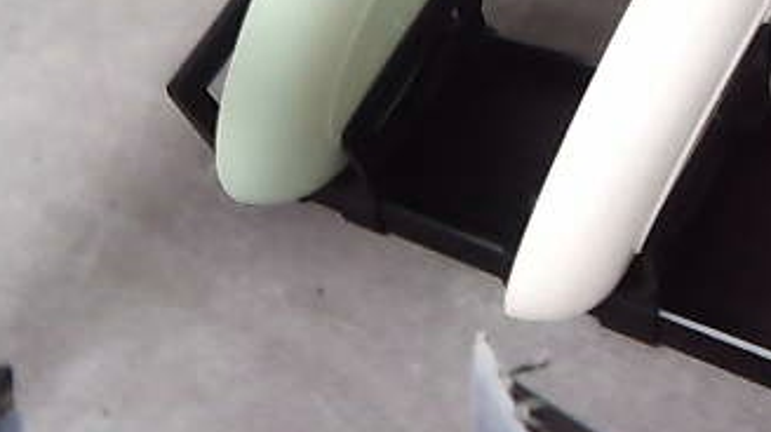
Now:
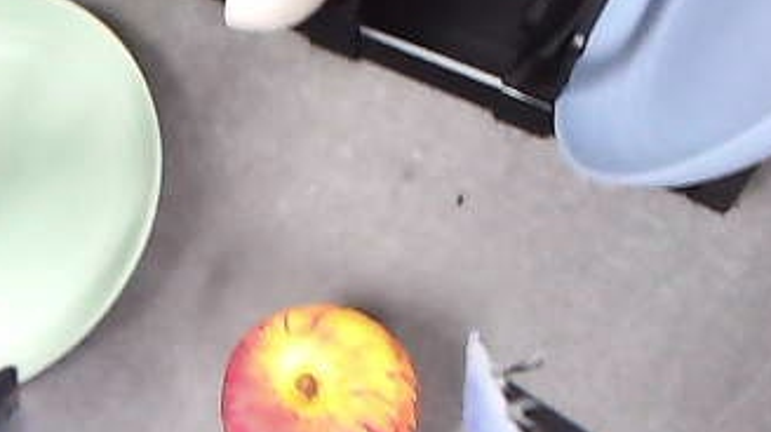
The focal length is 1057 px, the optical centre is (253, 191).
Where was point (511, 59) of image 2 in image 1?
out of view
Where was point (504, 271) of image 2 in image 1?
out of view
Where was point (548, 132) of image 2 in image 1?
out of view
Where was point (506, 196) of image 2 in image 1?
out of view
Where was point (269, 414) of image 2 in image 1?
out of view
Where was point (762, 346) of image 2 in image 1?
out of view
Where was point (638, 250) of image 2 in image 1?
out of view
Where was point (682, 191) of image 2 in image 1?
out of view
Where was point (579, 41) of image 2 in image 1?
out of view
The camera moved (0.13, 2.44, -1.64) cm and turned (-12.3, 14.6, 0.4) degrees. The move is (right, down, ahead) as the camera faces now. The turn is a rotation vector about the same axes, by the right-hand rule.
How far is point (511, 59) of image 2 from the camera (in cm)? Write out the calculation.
Match in image 1: out of view, so can't triangulate
Depth by eye ≈ 44.6 cm
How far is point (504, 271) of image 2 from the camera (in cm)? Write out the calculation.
Match in image 1: out of view, so can't triangulate
Depth by eye ≈ 42.9 cm
